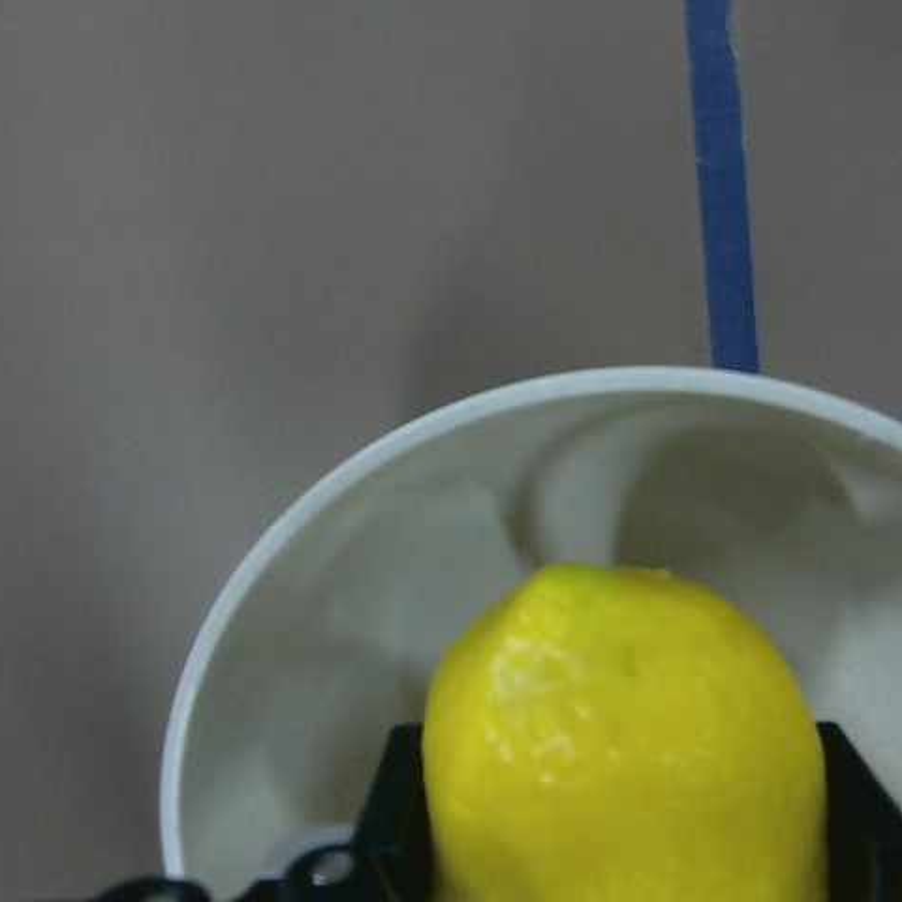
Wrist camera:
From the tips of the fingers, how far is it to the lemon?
1 in.
